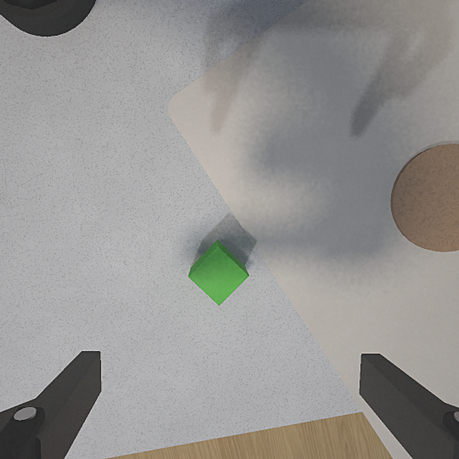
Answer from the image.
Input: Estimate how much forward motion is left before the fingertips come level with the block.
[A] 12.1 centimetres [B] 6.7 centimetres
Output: [A]
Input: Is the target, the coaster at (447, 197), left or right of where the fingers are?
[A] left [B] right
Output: [B]
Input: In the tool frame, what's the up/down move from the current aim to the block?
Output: Up by 0.8 centimetres
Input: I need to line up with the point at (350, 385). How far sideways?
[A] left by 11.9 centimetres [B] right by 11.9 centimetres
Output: [B]
